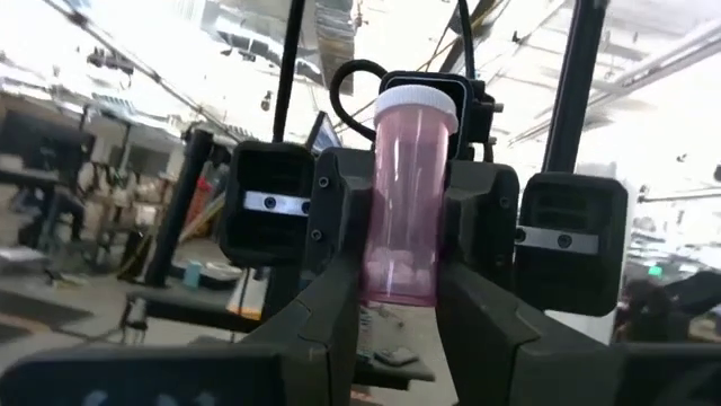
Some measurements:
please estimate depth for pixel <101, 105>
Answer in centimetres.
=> 378 centimeters
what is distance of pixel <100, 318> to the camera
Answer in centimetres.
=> 280 centimeters
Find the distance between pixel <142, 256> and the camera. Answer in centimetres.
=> 393 centimeters
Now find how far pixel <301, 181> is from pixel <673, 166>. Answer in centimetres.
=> 479 centimeters
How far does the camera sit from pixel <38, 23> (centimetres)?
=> 347 centimeters
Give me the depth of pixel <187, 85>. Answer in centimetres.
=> 414 centimeters
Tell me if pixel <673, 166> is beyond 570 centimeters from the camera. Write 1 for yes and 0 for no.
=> 0
